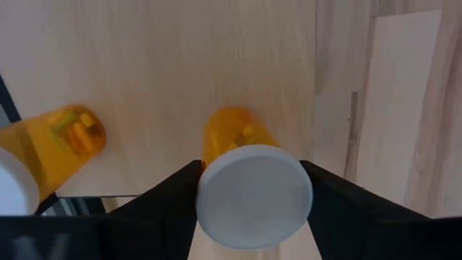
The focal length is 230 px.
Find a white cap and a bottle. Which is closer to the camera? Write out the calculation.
White cap: at (255, 191), depth ~ 8.4 cm
Bottle: at (50, 143), depth ~ 12.1 cm
Comparison: 8.4 < 12.1
Closer to the camera: white cap
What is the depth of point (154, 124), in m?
0.151
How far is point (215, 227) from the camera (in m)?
0.088
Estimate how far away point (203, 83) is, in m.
0.139
